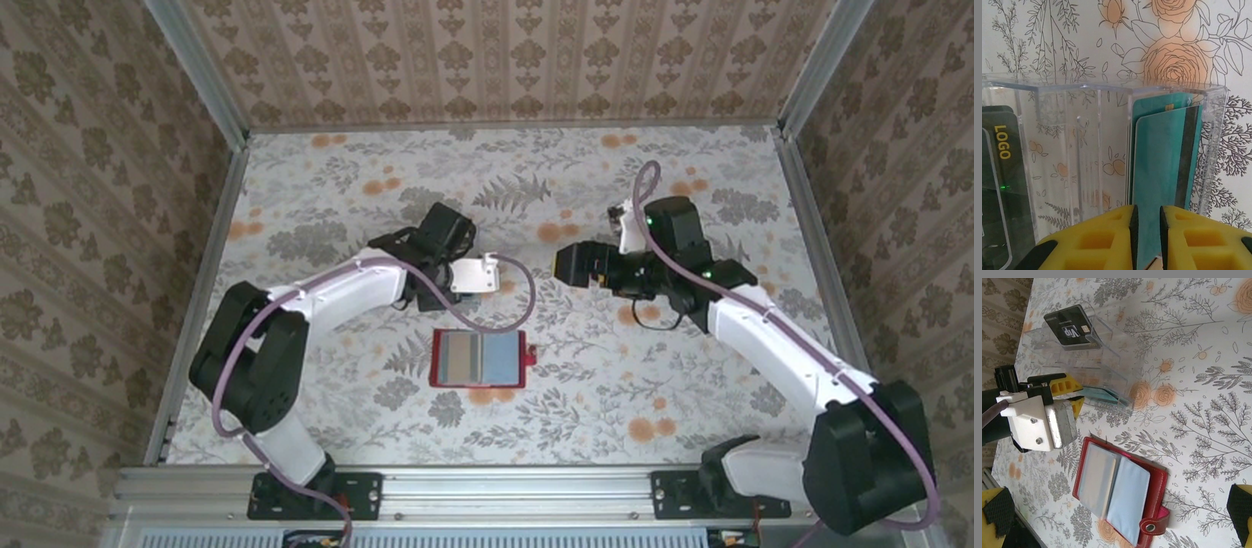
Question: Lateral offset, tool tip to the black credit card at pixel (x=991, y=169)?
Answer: Left 6.7 centimetres.

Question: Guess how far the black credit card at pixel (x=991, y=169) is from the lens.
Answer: Approx. 9.2 centimetres.

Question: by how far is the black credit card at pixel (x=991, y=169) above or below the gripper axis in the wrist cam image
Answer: Up 1.9 centimetres.

